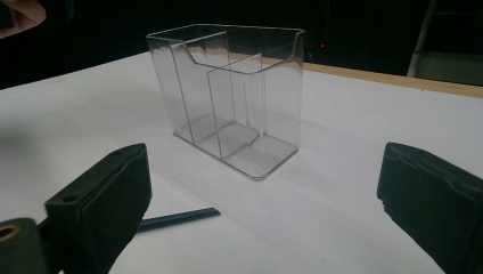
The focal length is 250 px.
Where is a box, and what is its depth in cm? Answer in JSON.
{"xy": [228, 97], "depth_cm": 17.1}
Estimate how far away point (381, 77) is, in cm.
40.9
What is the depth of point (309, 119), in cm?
27.5
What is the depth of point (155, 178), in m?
0.210
